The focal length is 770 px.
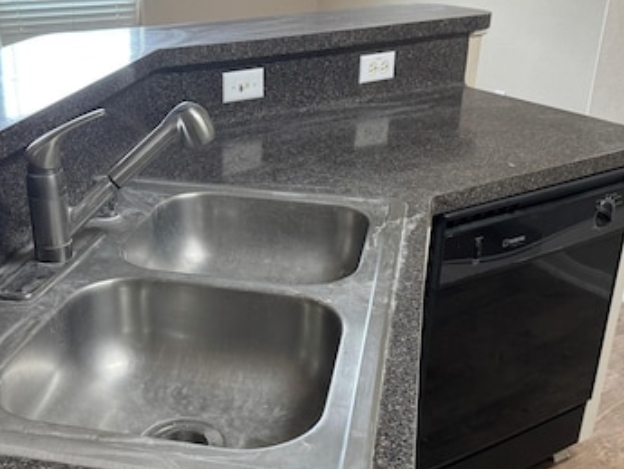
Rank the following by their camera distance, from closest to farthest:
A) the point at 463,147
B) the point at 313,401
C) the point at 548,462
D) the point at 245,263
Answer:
1. the point at 313,401
2. the point at 245,263
3. the point at 463,147
4. the point at 548,462

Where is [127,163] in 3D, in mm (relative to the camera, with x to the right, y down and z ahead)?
(-294, -112, 1204)

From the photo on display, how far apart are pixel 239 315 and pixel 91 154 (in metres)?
0.53

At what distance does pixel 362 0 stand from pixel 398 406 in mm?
4062

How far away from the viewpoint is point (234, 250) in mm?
1482

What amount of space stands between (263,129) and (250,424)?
0.94m

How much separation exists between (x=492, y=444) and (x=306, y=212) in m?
0.81

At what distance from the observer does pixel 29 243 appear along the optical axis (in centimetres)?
118

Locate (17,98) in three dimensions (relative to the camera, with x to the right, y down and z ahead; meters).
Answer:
(-0.48, -0.22, 1.22)

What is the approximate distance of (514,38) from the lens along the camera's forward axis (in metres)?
3.56

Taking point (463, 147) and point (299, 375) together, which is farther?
point (463, 147)

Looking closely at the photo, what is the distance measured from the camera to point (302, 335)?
42.5 inches

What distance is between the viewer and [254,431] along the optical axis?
107 cm

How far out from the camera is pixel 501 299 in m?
1.67

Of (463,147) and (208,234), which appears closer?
(208,234)

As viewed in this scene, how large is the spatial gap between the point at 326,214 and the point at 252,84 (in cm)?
58

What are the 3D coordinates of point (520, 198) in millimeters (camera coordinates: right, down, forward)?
(422, -73, 1617)

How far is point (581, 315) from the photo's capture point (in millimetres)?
1888

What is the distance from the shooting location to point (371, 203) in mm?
1429

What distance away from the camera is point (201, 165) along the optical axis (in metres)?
1.62

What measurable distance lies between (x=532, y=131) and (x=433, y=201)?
0.56 m

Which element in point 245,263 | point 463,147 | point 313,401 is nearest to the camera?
point 313,401

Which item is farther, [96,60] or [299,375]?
[96,60]
